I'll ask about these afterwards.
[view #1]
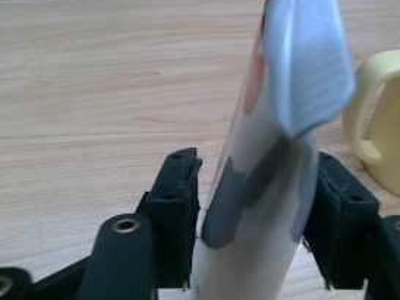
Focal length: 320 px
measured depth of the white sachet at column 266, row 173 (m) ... 0.069
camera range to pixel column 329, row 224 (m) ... 0.079
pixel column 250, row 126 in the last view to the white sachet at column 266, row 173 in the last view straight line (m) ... 0.011
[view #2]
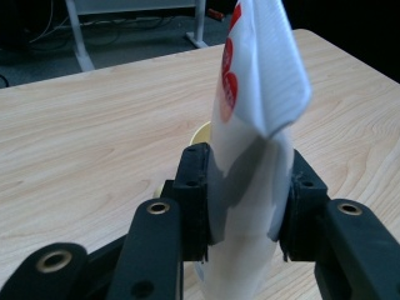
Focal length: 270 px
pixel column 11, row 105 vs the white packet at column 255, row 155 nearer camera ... white packet at column 255, row 155
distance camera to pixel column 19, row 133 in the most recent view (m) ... 0.334
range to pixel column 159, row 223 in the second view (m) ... 0.067
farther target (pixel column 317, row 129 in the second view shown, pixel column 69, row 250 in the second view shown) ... pixel column 317, row 129 in the second view shown
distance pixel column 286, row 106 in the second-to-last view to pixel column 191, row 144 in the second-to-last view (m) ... 0.173
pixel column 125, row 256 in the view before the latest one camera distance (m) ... 0.061
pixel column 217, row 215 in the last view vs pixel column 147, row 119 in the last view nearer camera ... pixel column 217, row 215 in the last view
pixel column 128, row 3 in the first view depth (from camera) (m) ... 0.378
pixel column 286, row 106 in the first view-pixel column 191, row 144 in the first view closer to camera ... pixel column 286, row 106 in the first view
